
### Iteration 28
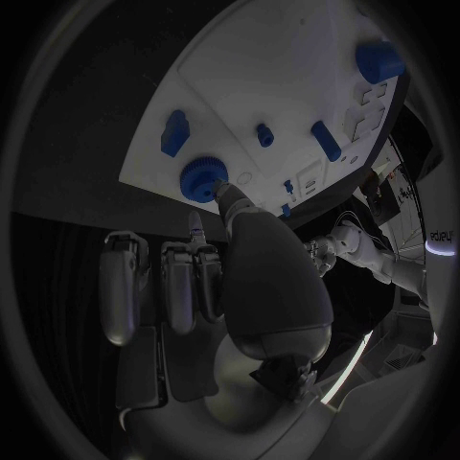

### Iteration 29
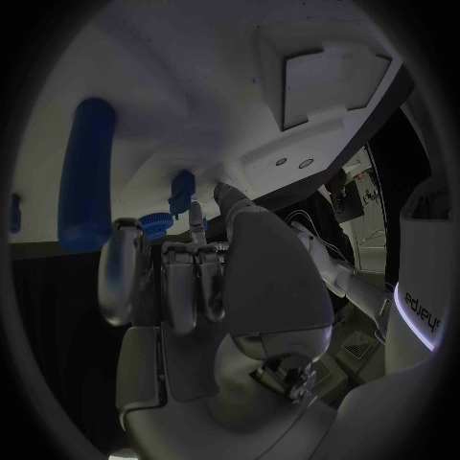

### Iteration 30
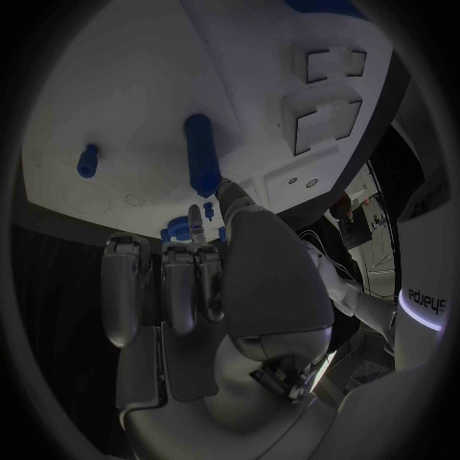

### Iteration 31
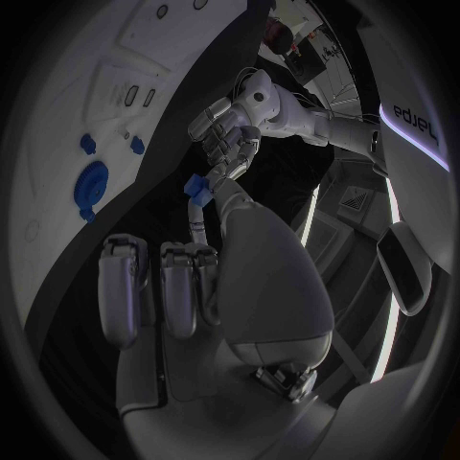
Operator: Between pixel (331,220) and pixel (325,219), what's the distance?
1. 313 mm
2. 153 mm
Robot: 2.
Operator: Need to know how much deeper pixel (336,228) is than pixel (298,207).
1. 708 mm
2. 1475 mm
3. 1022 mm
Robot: 1.
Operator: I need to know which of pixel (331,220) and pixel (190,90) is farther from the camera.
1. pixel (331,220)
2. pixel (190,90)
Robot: 1.
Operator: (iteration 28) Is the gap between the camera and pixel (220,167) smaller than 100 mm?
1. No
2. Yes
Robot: 1.
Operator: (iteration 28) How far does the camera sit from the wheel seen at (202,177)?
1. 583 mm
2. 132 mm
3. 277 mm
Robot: 2.
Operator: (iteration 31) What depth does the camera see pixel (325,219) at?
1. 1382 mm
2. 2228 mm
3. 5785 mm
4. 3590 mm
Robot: 2.
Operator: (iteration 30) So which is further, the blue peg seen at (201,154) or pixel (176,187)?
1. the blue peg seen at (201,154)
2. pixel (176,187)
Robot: 2.
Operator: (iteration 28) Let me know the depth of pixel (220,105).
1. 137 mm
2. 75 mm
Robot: 2.
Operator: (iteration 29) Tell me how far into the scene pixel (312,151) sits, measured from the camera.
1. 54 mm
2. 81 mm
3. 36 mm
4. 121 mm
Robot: 4.
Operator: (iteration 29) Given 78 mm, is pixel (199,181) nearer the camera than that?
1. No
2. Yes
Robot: 1.
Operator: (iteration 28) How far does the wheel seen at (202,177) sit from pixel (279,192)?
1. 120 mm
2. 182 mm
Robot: 2.
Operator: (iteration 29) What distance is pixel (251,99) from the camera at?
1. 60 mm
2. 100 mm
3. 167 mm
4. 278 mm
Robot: 1.
